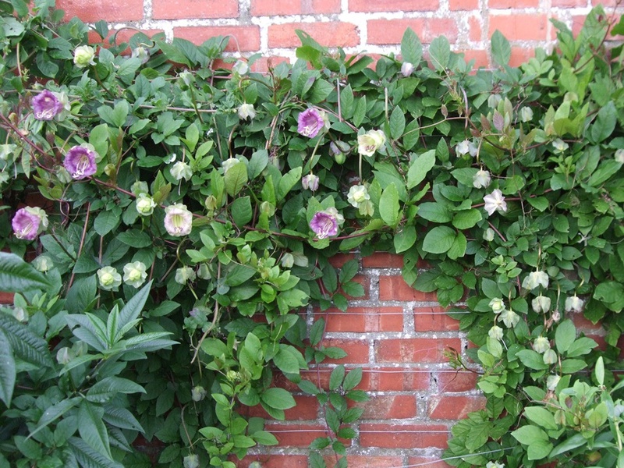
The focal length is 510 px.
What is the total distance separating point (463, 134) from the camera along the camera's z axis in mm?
1238

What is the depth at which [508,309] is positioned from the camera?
123cm

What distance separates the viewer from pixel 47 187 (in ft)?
3.81

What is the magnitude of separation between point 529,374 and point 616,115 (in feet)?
2.12

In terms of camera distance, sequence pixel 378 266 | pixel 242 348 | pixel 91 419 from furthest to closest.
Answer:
pixel 378 266, pixel 242 348, pixel 91 419

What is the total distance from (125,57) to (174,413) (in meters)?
0.92

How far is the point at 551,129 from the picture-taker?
1166mm

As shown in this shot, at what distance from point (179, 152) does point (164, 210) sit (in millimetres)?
145

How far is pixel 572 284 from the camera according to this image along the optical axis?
1.23 m

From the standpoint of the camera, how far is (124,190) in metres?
1.17

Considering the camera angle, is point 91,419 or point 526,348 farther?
point 526,348

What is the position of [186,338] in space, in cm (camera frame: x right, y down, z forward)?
(-31, 26, 126)

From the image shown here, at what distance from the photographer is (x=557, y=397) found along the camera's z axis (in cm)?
115

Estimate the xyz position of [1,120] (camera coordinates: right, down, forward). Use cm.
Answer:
(-70, -26, 115)

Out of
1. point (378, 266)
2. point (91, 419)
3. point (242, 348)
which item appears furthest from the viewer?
point (378, 266)

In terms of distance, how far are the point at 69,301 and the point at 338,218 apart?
0.63m

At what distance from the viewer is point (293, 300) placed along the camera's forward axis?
1.12m

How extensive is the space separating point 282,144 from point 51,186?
558 mm

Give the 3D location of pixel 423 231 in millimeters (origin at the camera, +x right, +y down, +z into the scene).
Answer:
(280, -7, 1271)

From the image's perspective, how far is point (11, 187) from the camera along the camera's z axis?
49.4 inches

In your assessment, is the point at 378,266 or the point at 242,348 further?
the point at 378,266

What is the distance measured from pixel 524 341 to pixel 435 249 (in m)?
0.32

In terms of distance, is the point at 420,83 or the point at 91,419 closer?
the point at 91,419
